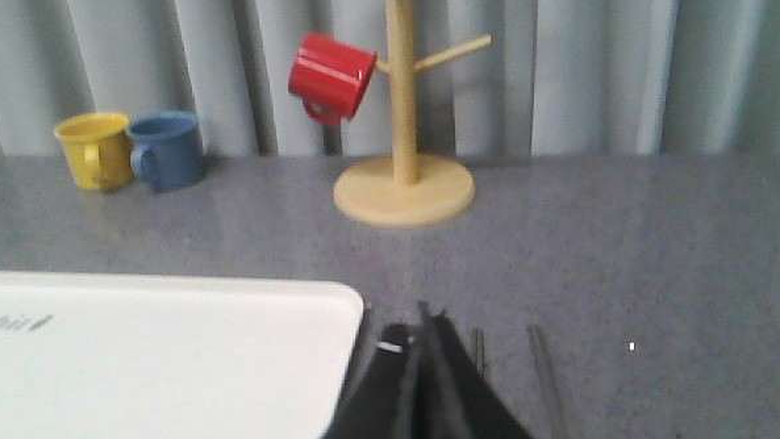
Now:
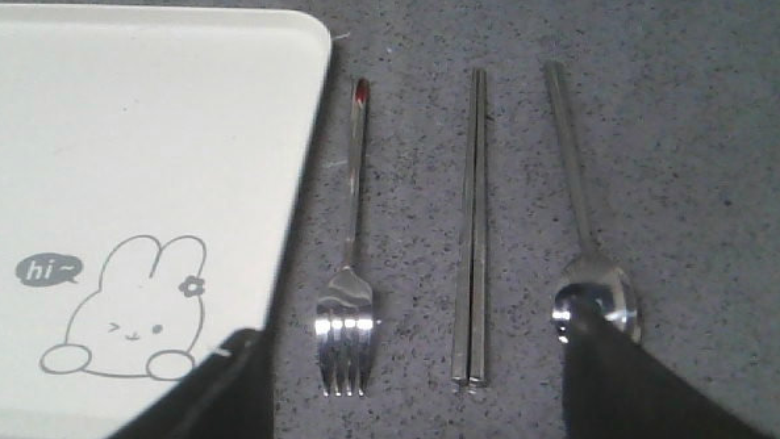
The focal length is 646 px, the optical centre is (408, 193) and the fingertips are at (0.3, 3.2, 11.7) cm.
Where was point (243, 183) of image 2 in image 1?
[289, 412]
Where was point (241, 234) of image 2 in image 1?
out of view
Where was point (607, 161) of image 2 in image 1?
[580, 401]
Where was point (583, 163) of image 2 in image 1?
[561, 403]
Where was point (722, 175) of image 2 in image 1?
[672, 414]
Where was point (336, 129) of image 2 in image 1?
[363, 372]
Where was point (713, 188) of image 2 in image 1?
[665, 424]
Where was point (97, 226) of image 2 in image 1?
out of view
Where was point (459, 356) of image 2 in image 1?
out of view
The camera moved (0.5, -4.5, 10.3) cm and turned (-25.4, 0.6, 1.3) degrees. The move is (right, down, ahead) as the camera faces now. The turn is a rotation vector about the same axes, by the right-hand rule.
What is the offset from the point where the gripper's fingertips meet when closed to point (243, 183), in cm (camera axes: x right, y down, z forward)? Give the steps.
In image 1: (289, 412)
Lens distortion: small
Without the rotation = (289, 412) rotated by (25.4, -0.6, -1.3) degrees = (289, 120)
Parallax in y = 120 − 183 = -63 px
Pixels from centre = 120 − 193 = -73 px
Depth = (focal length × move down − pixels from centre × move ahead) / parallax = (646 × (-4.5) − (-73) × 10.3) / (-63) = (-2907 − (-751.9)) / (-63) = -2155.1 / (-63) = 34.2 cm
Right of the camera = (x − centre x) × depth / focal length = (243 − 408) × 34.2 / 646 = -8.7 cm
Down from the camera = (y − centre y) × depth / focal length = (183 − 193) × 34.2 / 646 = -0.5 cm
From the fingertips = (right, down, depth) − fingertips = (-8.7, -0.5, 34.2) − (0.3, 3.2, 11.7) = (-9.0, -3.7, 22.5) cm
If I closed now, would that point be between the fingertips? no
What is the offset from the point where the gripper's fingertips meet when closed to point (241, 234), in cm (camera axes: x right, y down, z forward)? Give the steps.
In image 1: out of view, so can't triangulate
Depth by eye ≈ 31.5 cm
Right of the camera = (x − centre x) × depth / focal length = (241 − 408) × 31.5 / 646 = -8.1 cm
Down from the camera = (y − centre y) × depth / focal length = (234 − 193) × 31.5 / 646 = 2.0 cm
From the fingertips = (right, down, depth) − fingertips = (-8.1, 2.0, 31.5) − (0.3, 3.2, 11.7) = (-8.4, -1.2, 19.8) cm
If I closed now, would that point be between the fingertips? no
